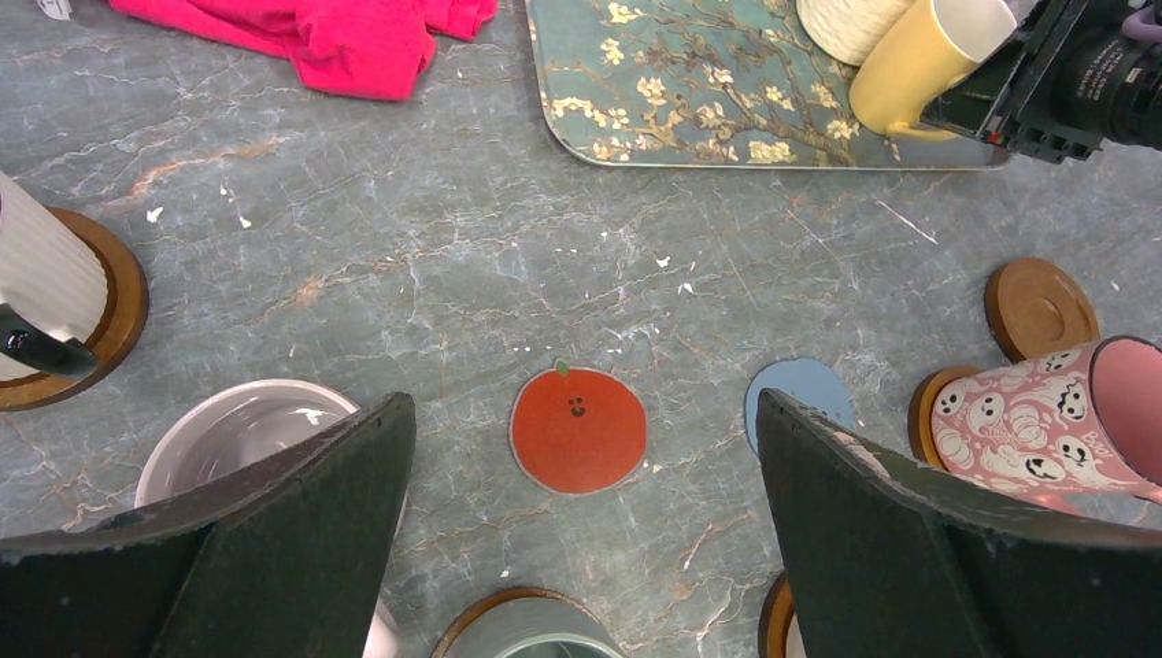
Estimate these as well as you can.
How much distance separates the camera from the red coaster at (578, 414)?
=> It's roughly 37 cm from the lens.
How much distance separates the camera from the red cloth at (356, 44)?
=> It's roughly 37 cm from the lens.
How much distance separates the camera from the brown coaster at (34, 391)?
=> It's roughly 29 cm from the lens.
How much distance separates the camera from the blue coaster at (800, 377)?
=> It's roughly 42 cm from the lens.
What's the grasp width for the red coaster at (578, 414)?
=> Roughly 9 cm.
